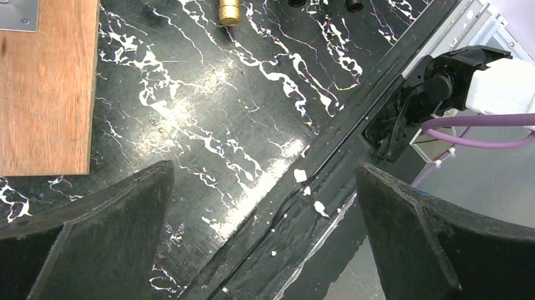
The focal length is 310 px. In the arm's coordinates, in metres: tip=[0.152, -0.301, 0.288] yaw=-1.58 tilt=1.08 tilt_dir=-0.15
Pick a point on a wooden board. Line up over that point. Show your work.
Wooden board: pixel (34, 67)
Where the gripper would land: (210, 182)
Error right in the image ~ -0.214 m
Error up in the image ~ 0.131 m
Image right, in the arm's axes = (cos(yaw), sin(yaw)) = (cos(-1.58), sin(-1.58)) = (-0.009, -1.000)
Image up, in the arm's axes = (-sin(yaw), cos(yaw)) = (1.000, -0.009)
Move = error right * image right + error up * image up = -0.214 * (-0.009, -1.000) + 0.131 * (1.000, -0.009) = (0.133, 0.213) m
New position = tip + move = (0.152, -0.301) + (0.133, 0.213) = (0.285, -0.088) m
Distance to move = sqrt(0.133**2 + 0.213**2) = 0.251 m
Lined up to begin with (within 0.02 m)? 0.251 >= 0.02, so no
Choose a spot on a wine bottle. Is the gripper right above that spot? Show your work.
Wine bottle: pixel (231, 19)
Where the gripper would land: (210, 182)
Error right in the image ~ 0.013 m
Error up in the image ~ 0.211 m
Image right, in the arm's axes = (cos(yaw), sin(yaw)) = (cos(-1.58), sin(-1.58)) = (-0.009, -1.000)
Image up, in the arm's axes = (-sin(yaw), cos(yaw)) = (1.000, -0.009)
Move = error right * image right + error up * image up = 0.013 * (-0.009, -1.000) + 0.211 * (1.000, -0.009) = (0.211, -0.015) m
New position = tip + move = (0.152, -0.301) + (0.211, -0.015) = (0.363, -0.316) m
Distance to move = sqrt(0.211**2 + (-0.015)**2) = 0.212 m
Lined up (within 0.02 m)? 0.212 >= 0.02, so no
